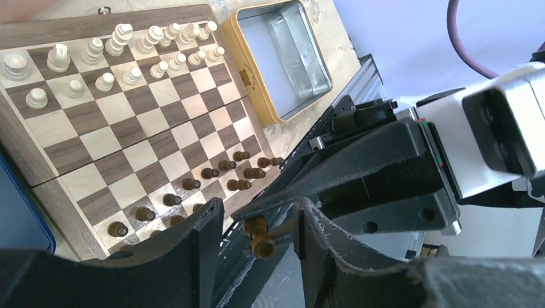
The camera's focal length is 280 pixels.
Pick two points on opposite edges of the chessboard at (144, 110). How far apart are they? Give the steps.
Actual size: about 28.0 cm
Edges: (11, 155), (240, 78)
Size in the image = sqrt((240 - 11)^2 + (155 - 78)^2) = 242 px
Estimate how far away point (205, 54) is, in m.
0.362
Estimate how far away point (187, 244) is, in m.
0.085
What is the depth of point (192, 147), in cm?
36.2
